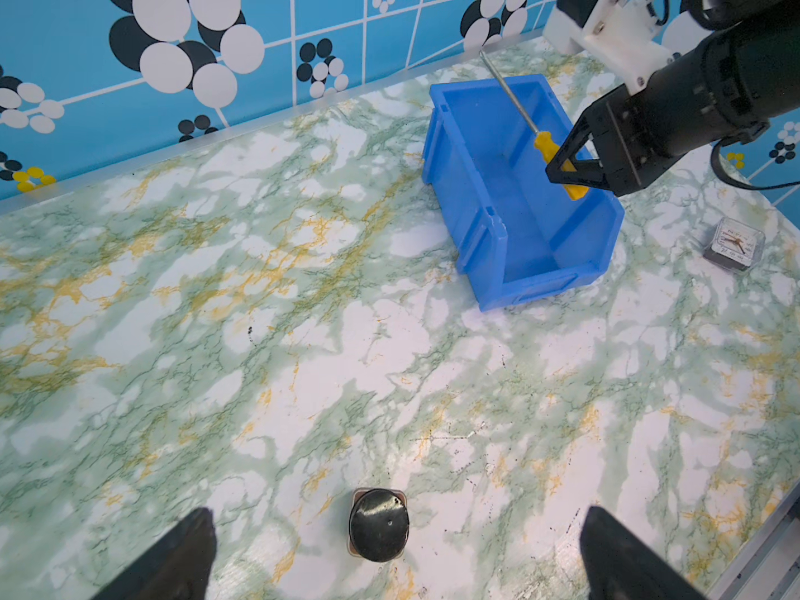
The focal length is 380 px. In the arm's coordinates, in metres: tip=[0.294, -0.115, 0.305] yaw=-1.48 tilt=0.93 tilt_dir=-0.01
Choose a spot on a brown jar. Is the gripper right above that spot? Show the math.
Brown jar: pixel (379, 526)
Going straight down, the gripper lands at: (349, 520)
Error right in the image ≈ 0.021 m
Error up in the image ≈ -0.004 m
Image right, in the arm's axes = (cos(yaw), sin(yaw)) = (cos(-1.48), sin(-1.48)) = (0.091, -0.996)
Image up, in the arm's axes = (-sin(yaw), cos(yaw)) = (0.996, 0.091)
Move = error right × image right + error up × image up = 0.021 × (0.091, -0.996) + (-0.004) × (0.996, 0.091) = (-0.002, -0.021) m
New position = tip + move = (0.294, -0.115) + (-0.002, -0.021) = (0.292, -0.136) m
Length of the move = √((-0.002)² + (-0.021)²) = 0.021 m
Lined up (within 0.02 m)? 0.021 ≥ 0.02, so no
